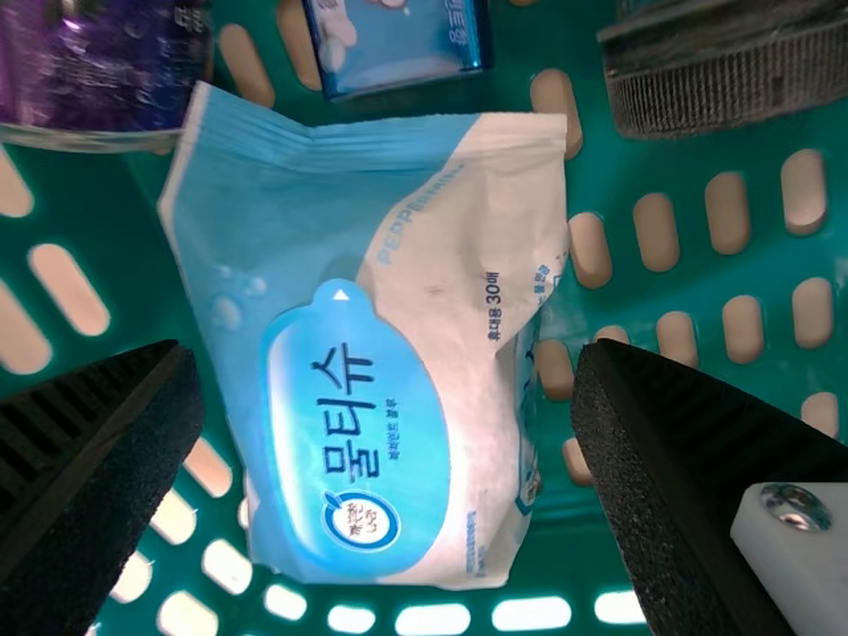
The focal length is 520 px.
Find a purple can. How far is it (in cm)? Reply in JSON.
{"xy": [98, 73], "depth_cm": 9.6}
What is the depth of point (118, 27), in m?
0.094
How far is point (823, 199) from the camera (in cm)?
12.8
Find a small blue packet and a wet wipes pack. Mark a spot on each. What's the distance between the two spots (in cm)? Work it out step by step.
Small blue packet: pixel (375, 45), depth ~ 10.7 cm
Wet wipes pack: pixel (372, 264), depth ~ 10.5 cm
Gap across the image ~ 4.6 cm
Depth gap = 10.7 - 10.5 = 0.2 cm
Straight-line distance = sqrt(gap across the image**2 + depth gap**2) = sqrt(4.6**2 + 0.2**2) = 4.6 cm
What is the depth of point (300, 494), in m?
0.128
